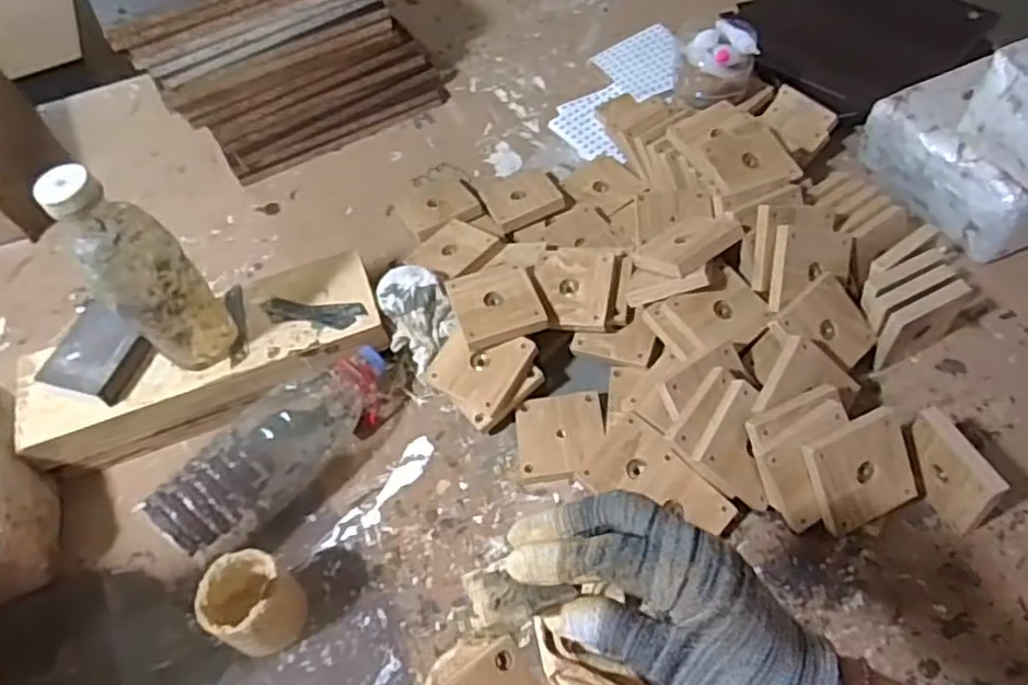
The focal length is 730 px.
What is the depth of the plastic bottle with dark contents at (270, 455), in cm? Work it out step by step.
Opposite edges: (171, 542), (385, 355)
True size ≈ 26.1 cm
Size in pixels = √((385 − 171)² + (542 − 355)²) = 284 px
Distance = focal length × true size / size in pixels = 730 × 26.1 / 284 = 67.1 cm
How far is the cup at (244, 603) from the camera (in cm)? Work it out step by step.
Opposite edges: (193, 604), (308, 604)
True size ≈ 9.3 cm
Size in pixels = 308 − 193 = 115 px
Distance = focal length × true size / size in pixels = 730 × 9.3 / 115 = 59.0 cm
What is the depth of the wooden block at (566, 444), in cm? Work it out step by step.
Opposite edges: (570, 394), (570, 483)
True size ≈ 8.5 cm
Size in pixels = 483 − 394 = 89 px
Distance = focal length × true size / size in pixels = 730 × 8.5 / 89 = 69.7 cm
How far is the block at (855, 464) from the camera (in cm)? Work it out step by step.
Opposite edges: (813, 493), (908, 449)
True size ≈ 8.6 cm
Size in pixels = √((908 − 813)² + (493 − 449)²) = 105 px
Distance = focal length × true size / size in pixels = 730 × 8.6 / 105 = 59.8 cm
